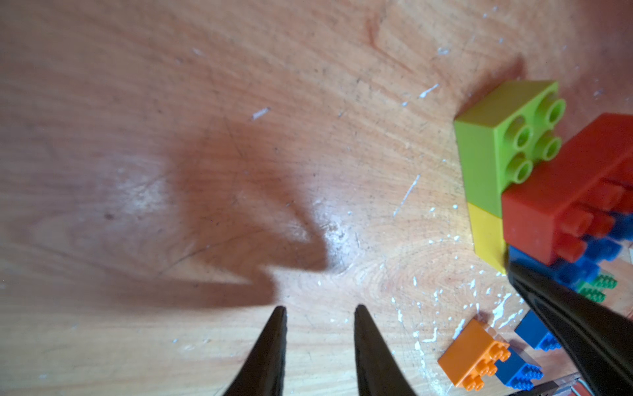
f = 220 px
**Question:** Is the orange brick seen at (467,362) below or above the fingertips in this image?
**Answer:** Below

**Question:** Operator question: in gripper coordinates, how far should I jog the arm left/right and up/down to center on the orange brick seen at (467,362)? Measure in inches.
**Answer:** Right: 4.6 in, down: 4.1 in

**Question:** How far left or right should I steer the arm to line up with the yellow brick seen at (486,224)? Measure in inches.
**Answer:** Right: 3.7 in

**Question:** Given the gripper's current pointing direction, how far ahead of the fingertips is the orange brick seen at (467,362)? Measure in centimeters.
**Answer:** ~3.7 cm

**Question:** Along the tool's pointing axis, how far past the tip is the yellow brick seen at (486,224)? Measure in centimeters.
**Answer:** ~4.1 cm

